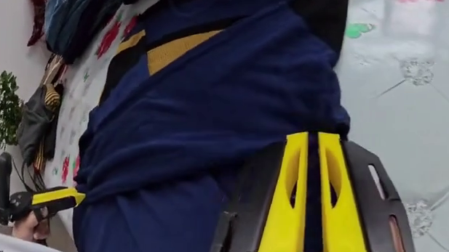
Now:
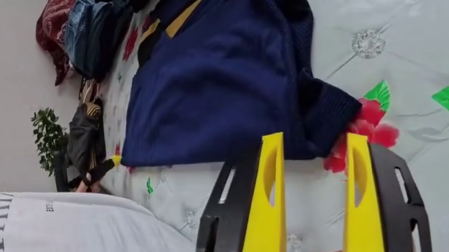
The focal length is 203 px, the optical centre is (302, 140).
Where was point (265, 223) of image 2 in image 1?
moved
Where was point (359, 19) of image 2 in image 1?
[412, 183]
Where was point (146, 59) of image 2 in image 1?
[116, 81]
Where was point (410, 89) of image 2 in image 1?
out of view
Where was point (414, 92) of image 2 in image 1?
out of view
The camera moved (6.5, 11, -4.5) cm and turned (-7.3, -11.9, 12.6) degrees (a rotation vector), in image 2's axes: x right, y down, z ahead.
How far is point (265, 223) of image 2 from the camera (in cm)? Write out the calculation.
Match in image 1: it moved, so can't triangulate
Depth by eye: about 7.0 cm
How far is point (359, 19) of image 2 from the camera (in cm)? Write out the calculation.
Match in image 1: (412, 183)
Lens distortion: too large to triangulate
Depth by eye: about 17.2 cm
